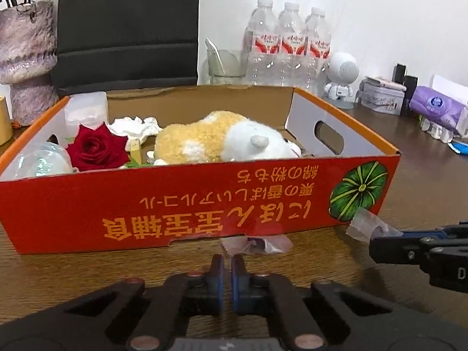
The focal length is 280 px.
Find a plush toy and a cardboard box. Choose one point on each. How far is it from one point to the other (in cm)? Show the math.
Plush toy: pixel (224, 136), depth ~ 25.8 cm
Cardboard box: pixel (153, 205), depth ~ 18.0 cm
Difference across the image ~ 7.6 cm
Depth difference = 25.8 - 18.0 = 7.8 cm
Straight-line distance = sqrt(difference across the image**2 + depth difference**2) = sqrt(7.6**2 + 7.8**2) = 10.9 cm
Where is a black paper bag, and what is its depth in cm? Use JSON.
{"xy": [128, 7], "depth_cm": 37.7}
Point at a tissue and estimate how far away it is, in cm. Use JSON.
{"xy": [136, 127], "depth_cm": 32.6}
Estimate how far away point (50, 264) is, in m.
0.179
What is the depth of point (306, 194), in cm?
20.3
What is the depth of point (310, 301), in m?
0.088
